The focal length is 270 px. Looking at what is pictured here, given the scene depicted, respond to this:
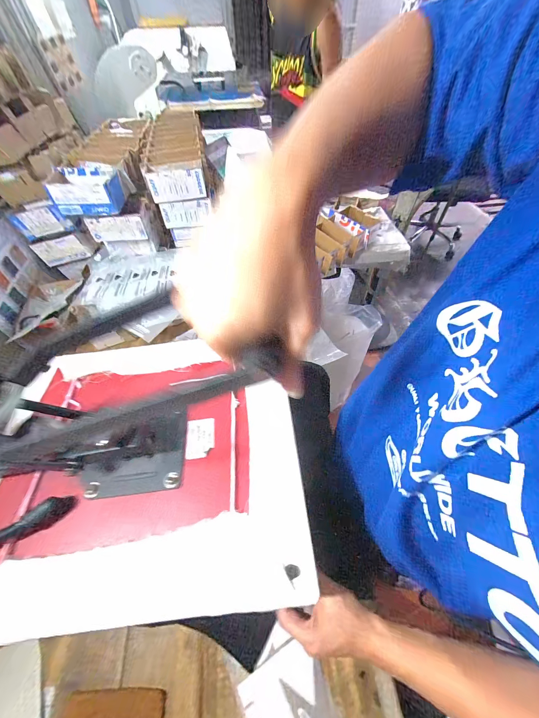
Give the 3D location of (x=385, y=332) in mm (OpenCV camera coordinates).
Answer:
(820, -185, 1884)

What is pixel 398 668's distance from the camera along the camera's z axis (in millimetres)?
317

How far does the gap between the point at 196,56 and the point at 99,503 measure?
2.443 metres

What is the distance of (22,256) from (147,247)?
15.26 inches

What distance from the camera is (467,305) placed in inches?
7.69

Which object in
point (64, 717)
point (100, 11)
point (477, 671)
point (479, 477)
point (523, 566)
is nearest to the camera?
point (523, 566)

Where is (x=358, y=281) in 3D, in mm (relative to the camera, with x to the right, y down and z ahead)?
(533, -469, 1606)

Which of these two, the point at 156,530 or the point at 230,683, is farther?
the point at 230,683

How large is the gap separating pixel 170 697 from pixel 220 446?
0.385m

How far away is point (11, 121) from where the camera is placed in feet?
2.427

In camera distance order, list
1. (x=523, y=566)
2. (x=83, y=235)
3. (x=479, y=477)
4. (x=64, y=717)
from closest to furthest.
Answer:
(x=523, y=566) < (x=479, y=477) < (x=64, y=717) < (x=83, y=235)

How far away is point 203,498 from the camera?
1.210 ft

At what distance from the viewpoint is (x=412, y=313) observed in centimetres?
202.1

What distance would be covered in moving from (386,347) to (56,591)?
1.910 metres

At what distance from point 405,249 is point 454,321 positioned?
3.514 ft

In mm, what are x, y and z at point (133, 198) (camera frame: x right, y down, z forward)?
(-407, -479, 795)

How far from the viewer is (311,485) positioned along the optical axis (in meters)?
0.521

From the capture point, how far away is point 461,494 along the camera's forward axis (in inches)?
8.57

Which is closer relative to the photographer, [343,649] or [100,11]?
[343,649]

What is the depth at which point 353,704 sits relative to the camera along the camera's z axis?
16.25 inches

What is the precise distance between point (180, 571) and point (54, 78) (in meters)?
1.887

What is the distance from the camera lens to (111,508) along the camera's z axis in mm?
371

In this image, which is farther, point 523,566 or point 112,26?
point 112,26
